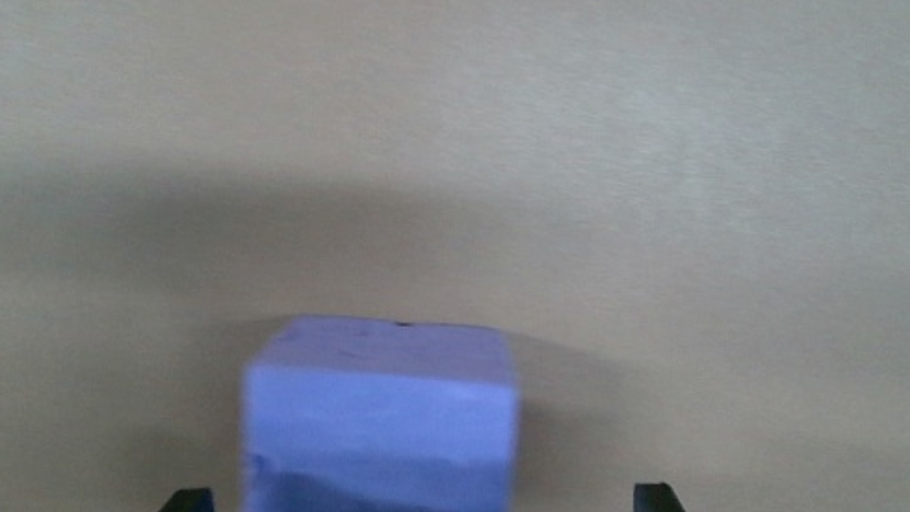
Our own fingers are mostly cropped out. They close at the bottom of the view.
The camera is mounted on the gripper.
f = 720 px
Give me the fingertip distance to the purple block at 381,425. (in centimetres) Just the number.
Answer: 2.4
